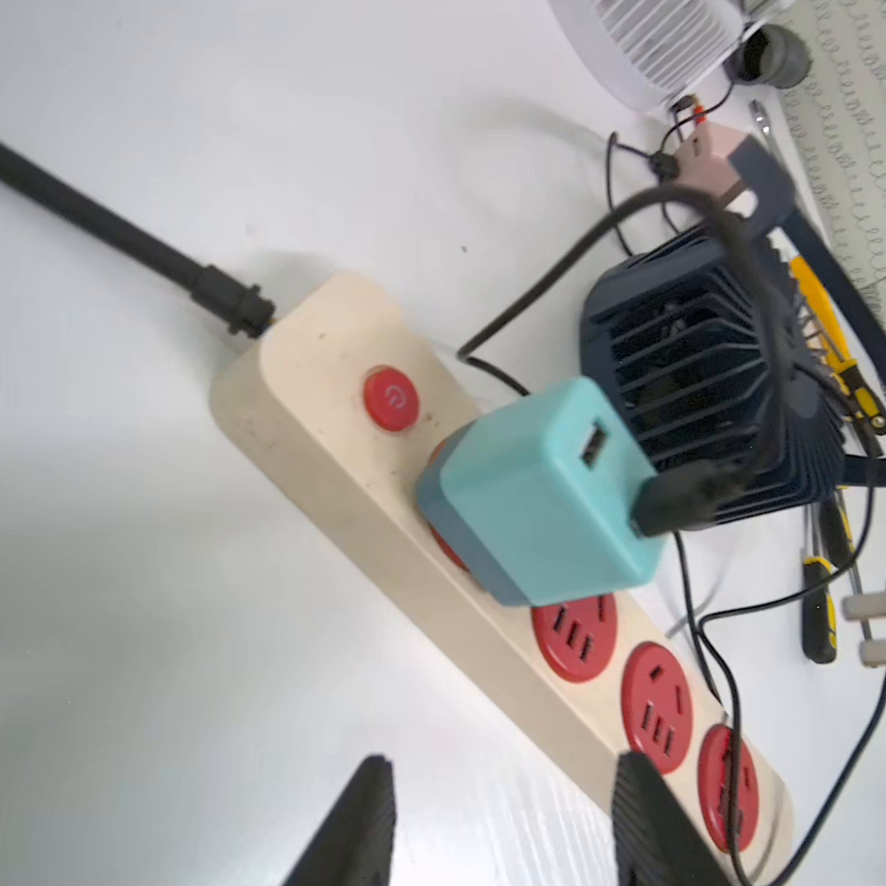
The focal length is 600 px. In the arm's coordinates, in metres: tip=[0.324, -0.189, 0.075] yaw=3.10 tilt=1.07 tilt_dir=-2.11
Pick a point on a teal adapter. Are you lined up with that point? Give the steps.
Teal adapter: at (531, 484)
Going straight down, the gripper lands at: (313, 767)
Offset right in the picture ~ 0.010 m
Offset up in the picture ~ 0.050 m
Picture right, in the arm's axes = (cos(yaw), sin(yaw)) = (cos(3.10), sin(3.10)) = (-0.999, 0.042)
Picture up, in the arm's axes = (-sin(yaw), cos(yaw)) = (-0.042, -0.999)
Move = offset right * picture right + offset up * picture up = 0.010 * (-0.999, 0.042) + 0.050 * (-0.042, -0.999) = (-0.012, -0.050) m
Target = tip + move = (0.324, -0.189) + (-0.012, -0.050) = (0.312, -0.239) m
Length of the move = sqrt((-0.012)**2 + (-0.050)**2) = 0.051 m
Lined up (within 0.02 m)? 0.051 >= 0.02, so no
